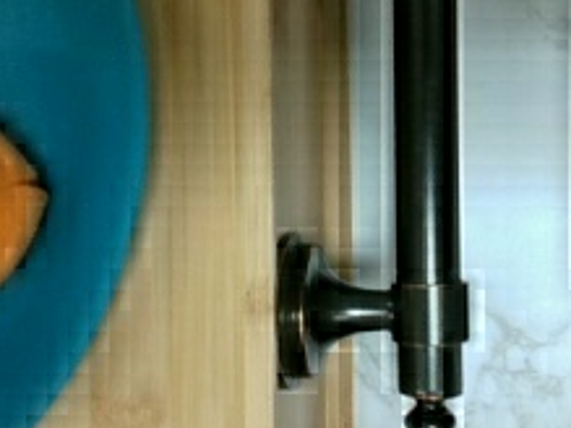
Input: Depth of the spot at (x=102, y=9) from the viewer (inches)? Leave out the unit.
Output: 8.4
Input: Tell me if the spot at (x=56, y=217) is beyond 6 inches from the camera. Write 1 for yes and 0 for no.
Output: 1
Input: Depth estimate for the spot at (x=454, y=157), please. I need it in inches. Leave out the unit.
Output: 10.0
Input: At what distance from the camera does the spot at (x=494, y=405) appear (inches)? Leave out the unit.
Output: 13.2
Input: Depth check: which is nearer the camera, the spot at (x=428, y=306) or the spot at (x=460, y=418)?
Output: spot at (x=428, y=306)
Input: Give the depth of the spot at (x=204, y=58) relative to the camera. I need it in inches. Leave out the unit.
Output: 8.9
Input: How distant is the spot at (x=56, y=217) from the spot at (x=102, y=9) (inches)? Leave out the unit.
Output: 2.3
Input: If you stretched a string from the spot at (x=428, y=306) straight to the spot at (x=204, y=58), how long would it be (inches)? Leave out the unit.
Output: 4.0
